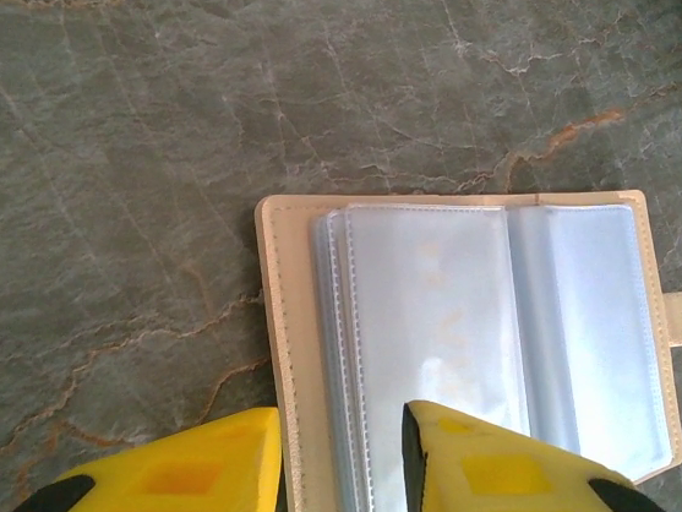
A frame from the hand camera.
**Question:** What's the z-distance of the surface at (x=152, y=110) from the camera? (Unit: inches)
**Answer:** 4.3 in

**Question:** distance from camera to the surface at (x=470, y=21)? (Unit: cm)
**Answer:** 16.3 cm

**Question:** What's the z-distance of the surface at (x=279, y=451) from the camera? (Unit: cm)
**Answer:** 9.4 cm

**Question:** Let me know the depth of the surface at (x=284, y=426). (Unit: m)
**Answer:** 0.105 m

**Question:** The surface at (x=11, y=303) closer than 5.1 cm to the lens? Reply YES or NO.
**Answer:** NO

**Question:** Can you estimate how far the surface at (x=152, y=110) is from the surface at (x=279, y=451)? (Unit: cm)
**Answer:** 7.9 cm

